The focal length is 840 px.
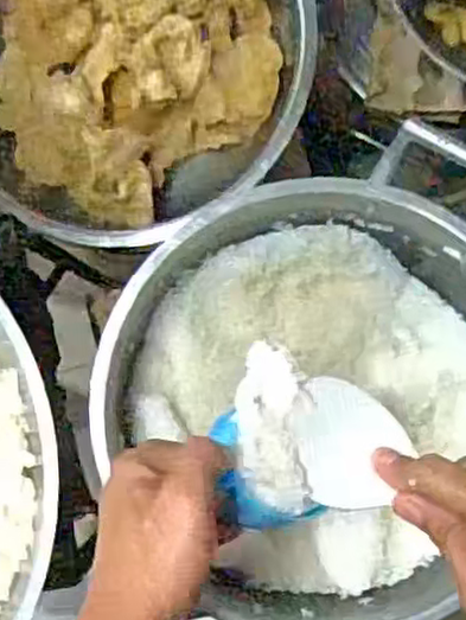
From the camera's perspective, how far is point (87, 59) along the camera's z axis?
0.91 m

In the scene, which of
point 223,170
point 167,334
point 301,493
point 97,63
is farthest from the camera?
point 223,170

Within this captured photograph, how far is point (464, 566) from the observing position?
0.43 m

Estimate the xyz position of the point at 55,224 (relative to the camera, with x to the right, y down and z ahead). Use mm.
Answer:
(-210, -101, 988)

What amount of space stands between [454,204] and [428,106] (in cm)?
44.5

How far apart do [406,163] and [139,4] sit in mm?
447

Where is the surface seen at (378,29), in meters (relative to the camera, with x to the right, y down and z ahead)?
(0.164, -0.317, 0.993)

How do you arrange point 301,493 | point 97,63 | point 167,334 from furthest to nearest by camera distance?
point 97,63 → point 167,334 → point 301,493

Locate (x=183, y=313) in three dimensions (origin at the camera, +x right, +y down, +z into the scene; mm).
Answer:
(-40, 3, 672)

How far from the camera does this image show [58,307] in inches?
39.92

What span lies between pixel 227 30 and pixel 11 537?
611mm

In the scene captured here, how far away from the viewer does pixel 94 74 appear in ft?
2.98

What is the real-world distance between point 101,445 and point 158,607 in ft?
0.70

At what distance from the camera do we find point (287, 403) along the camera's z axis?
18.46 inches

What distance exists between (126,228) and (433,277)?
39.8cm

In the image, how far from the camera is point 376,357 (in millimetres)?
701

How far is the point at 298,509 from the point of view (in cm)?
46.2

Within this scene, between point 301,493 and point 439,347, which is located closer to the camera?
point 301,493

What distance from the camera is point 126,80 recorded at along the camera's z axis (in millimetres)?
919

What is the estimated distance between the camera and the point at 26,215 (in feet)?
3.25

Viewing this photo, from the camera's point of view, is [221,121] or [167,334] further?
[221,121]

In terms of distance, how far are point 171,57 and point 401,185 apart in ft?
1.38

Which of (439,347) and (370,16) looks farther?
(370,16)
